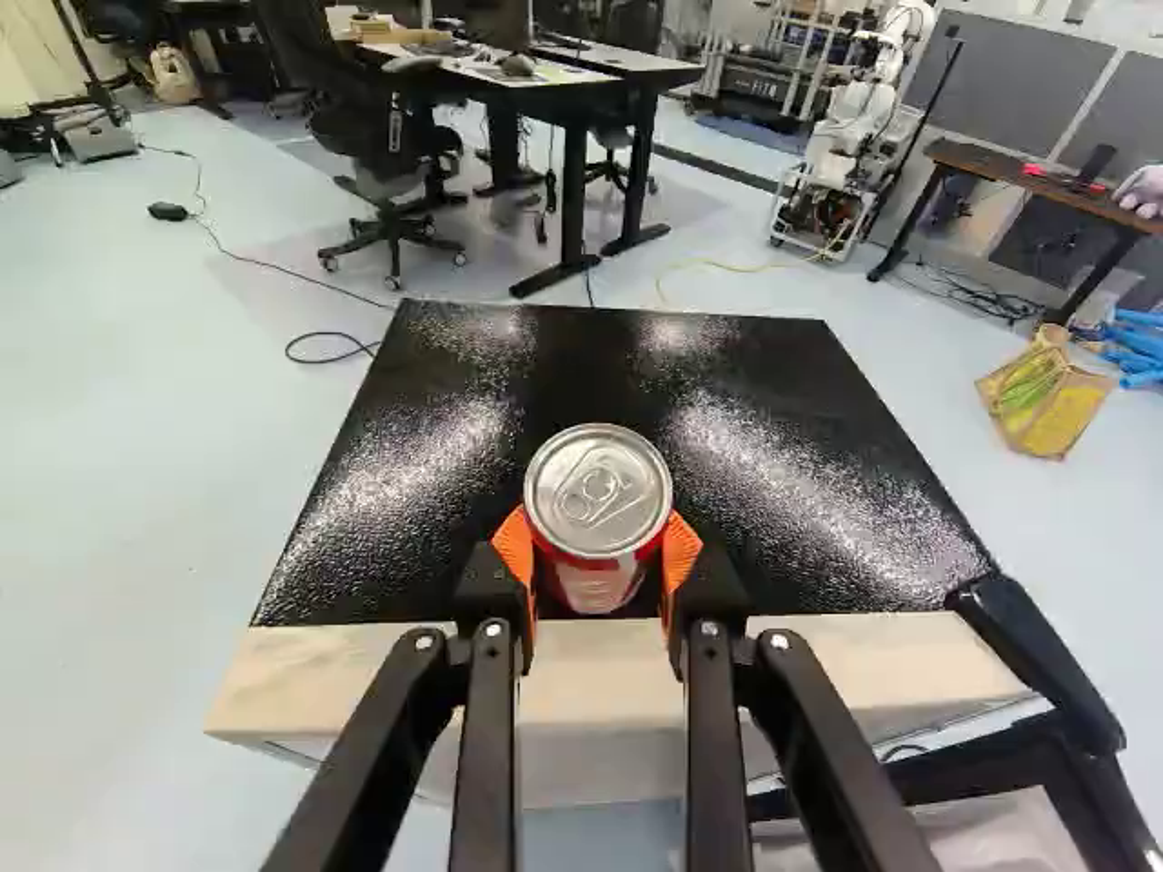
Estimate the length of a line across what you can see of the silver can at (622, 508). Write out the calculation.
Actual size ≈ 5.7 cm
Edges: (534, 538), (670, 493)
Apparent size = √((670 - 534)² + (538 - 493)²) = 143 px
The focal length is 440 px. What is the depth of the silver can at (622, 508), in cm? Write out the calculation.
Depth = focal length · actual size / apparent size = 440 · 5.7 / 143 = 17.5 cm
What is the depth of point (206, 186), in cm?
250.8
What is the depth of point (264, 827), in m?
0.731
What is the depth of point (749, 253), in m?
2.559
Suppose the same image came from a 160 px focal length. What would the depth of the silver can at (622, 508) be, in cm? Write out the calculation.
Depth = focal length · actual size / apparent size = 160 · 5.7 / 143 = 6.4 cm
